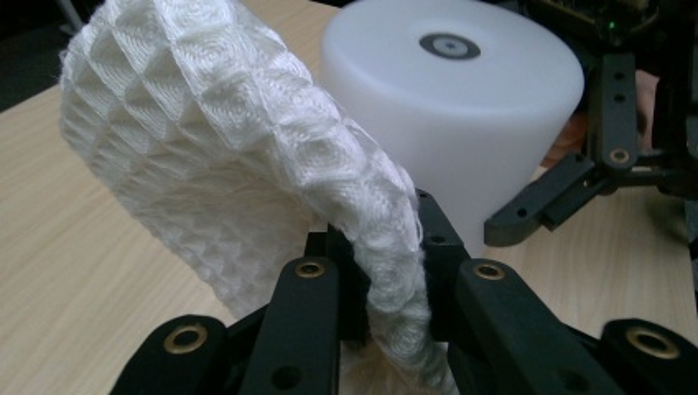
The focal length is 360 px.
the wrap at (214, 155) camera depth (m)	0.084
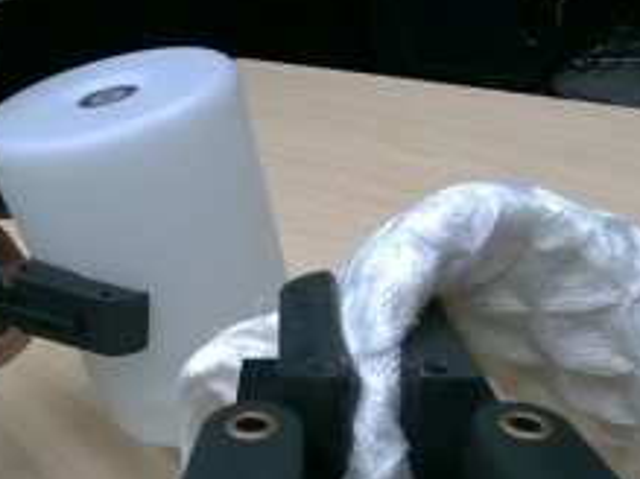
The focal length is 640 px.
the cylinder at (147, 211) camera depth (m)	0.179
